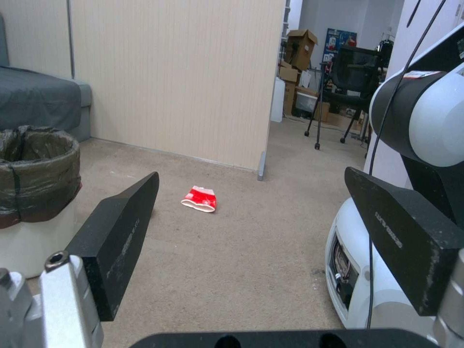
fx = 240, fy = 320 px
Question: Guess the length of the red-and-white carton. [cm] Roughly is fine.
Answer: 15 cm

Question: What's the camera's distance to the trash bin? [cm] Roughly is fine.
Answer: 57 cm

